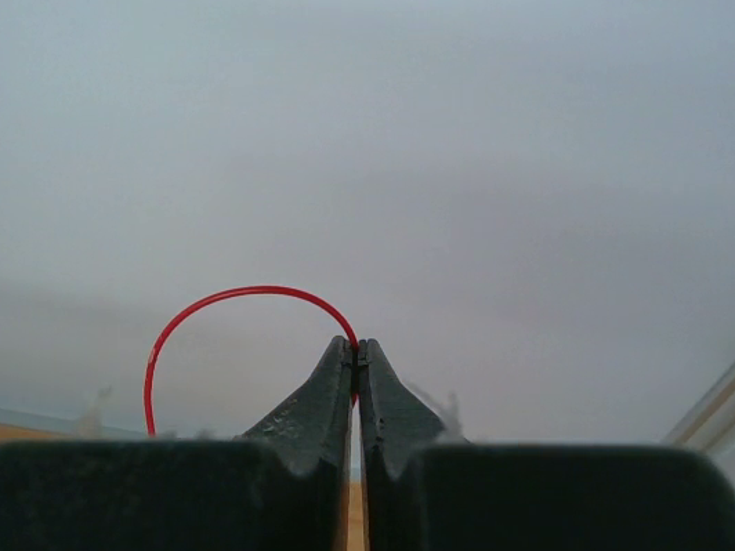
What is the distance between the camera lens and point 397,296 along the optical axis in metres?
0.523

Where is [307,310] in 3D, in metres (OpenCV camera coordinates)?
(-0.061, 0.035, 0.543)

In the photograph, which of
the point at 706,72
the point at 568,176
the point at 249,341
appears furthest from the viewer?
the point at 249,341

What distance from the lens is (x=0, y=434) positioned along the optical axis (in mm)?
661

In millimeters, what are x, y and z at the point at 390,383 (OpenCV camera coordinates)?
(5, 22, 109)

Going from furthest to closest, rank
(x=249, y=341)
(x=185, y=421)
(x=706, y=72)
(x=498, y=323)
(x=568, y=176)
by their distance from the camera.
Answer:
1. (x=185, y=421)
2. (x=249, y=341)
3. (x=498, y=323)
4. (x=568, y=176)
5. (x=706, y=72)

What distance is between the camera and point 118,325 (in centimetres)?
57.8

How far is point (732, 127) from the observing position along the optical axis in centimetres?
39.3

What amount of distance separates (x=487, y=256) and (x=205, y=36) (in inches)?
11.40

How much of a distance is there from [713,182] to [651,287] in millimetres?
110

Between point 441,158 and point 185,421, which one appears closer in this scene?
point 441,158

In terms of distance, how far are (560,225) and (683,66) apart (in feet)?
0.475

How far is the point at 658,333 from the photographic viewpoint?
0.526 metres

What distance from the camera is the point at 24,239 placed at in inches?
20.06

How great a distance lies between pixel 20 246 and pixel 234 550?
59.1cm

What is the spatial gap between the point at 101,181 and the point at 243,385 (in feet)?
0.929

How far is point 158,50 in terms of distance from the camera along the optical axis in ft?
1.269

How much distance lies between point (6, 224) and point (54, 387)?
0.251 metres

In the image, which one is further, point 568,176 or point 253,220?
point 253,220

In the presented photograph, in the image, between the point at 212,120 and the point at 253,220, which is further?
the point at 253,220

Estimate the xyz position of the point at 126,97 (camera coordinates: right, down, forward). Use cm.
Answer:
(-18.6, -13.8, 41.1)

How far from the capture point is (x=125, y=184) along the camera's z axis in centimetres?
46.2

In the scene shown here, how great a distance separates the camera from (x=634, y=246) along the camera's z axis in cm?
46.5
